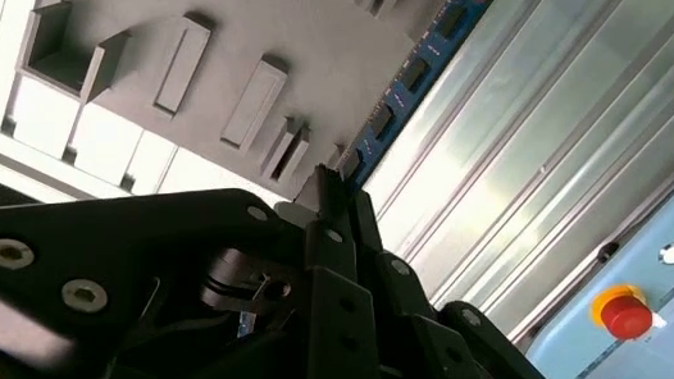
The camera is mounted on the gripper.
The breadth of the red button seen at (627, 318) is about 2.9 centimetres.
